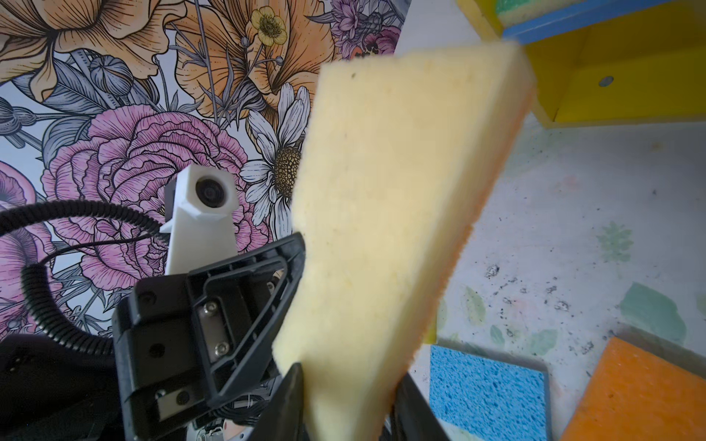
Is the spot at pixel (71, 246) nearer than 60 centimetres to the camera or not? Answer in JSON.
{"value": true}

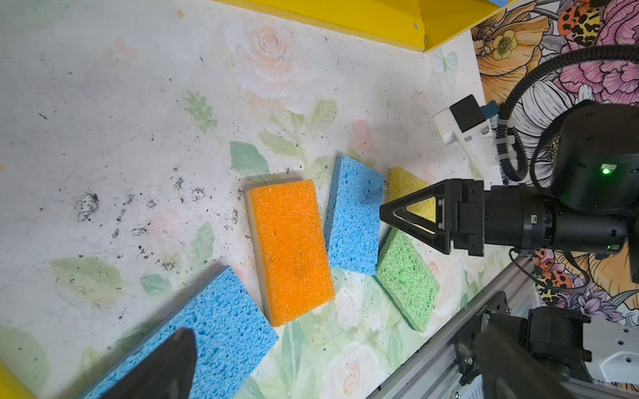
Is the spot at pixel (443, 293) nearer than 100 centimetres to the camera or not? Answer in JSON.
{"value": true}

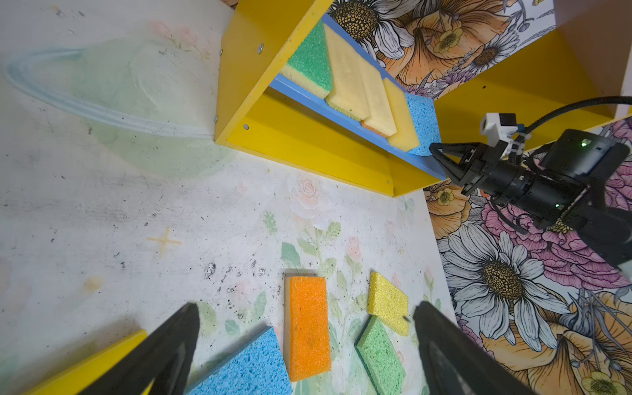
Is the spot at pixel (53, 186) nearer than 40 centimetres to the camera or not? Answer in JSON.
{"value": true}

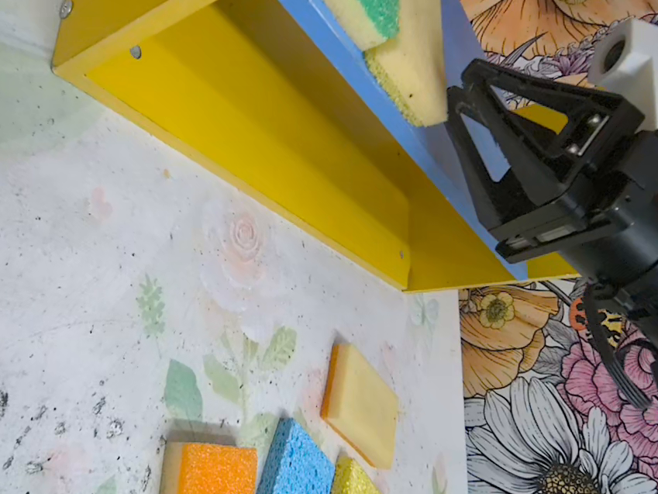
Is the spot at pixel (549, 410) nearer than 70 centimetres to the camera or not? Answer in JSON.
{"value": false}

